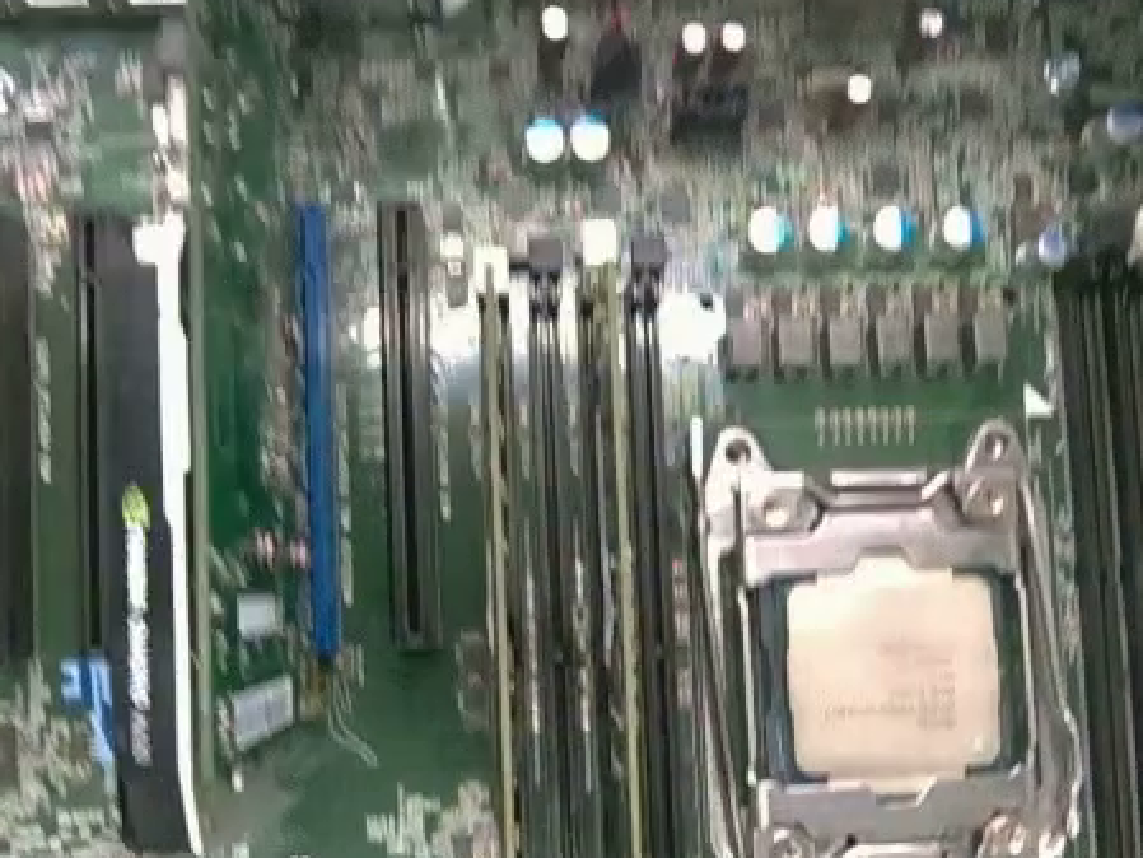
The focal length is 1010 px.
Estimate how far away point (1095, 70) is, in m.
0.222
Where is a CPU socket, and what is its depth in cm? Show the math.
Location: (882, 668)
Edges: (703, 680), (1059, 656)
Apparent size = sqrt((1059 - 703)^2 + (680 - 656)^2) = 357 px
True size ≈ 7.5 cm
Depth = focal length * true size / apparent size = 1010 * 7.5 / 357 = 21.2 cm
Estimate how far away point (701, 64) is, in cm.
21.2
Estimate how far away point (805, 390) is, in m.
0.213
